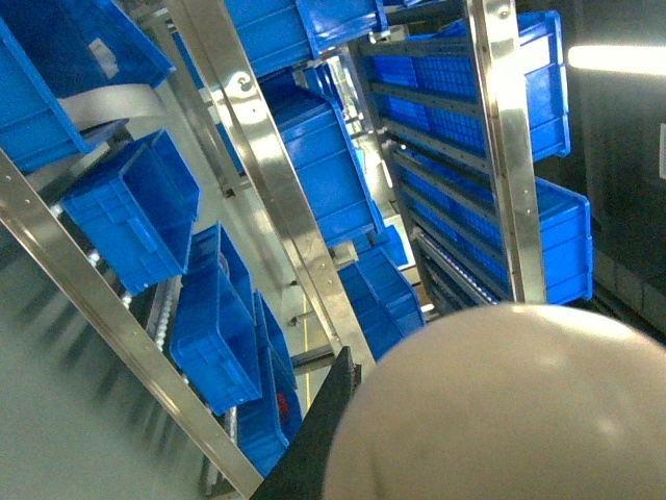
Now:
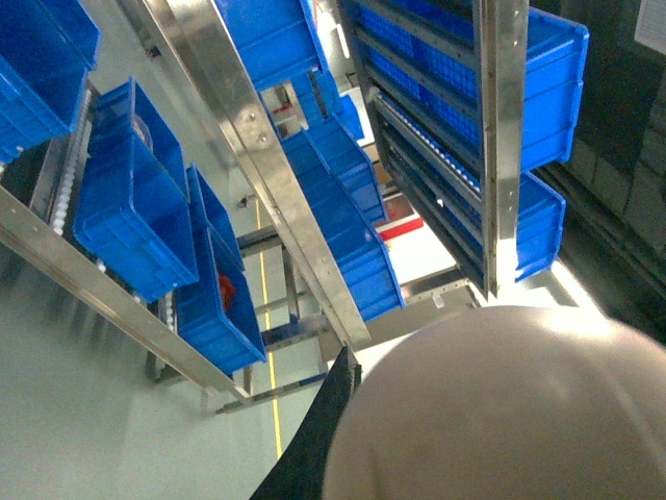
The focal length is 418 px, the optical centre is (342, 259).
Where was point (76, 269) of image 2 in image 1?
[168, 381]
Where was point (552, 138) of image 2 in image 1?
[572, 279]
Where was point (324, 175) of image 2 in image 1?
[373, 304]
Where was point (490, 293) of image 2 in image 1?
hidden
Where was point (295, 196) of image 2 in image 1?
[351, 327]
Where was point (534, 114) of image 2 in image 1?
[553, 261]
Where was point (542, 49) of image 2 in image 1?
[552, 213]
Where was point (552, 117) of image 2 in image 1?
[570, 263]
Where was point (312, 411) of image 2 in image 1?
on the gripper
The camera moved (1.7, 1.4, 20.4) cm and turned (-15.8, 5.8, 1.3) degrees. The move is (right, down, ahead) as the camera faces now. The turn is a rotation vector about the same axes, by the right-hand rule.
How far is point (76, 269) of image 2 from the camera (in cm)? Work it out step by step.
Same point in image 1: (168, 381)
Lens distortion: small
With the camera's turn undone = (168, 381) rotated by (15.8, -5.8, -1.3) degrees = (126, 270)
Disparity in x = 126 - 76 = 50 px
Pixels from centre = 126 - 342 = -216 px
Depth = (focal length × move right - pixels from centre × move ahead) / disparity = (418 × 1.7 - (-216) × 20.4) / 50 = (710.6 - (-4406.4)) / 50 = 5117 / 50 = 102.3 cm
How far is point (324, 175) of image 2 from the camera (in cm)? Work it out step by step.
Same point in image 1: (373, 304)
Lens distortion: small
With the camera's turn undone = (373, 304) rotated by (15.8, -5.8, -1.3) degrees = (330, 188)
Disparity in y = 188 - 175 = 13 px
Pixels from centre = 188 - 259 = -71 px
Depth = (focal length × move down - pixels from centre × move ahead) / disparity = (418 × 1.4 - (-71) × 20.4) / 13 = (585.2 - (-1448.4)) / 13 = 2033.6 / 13 = 156.4 cm
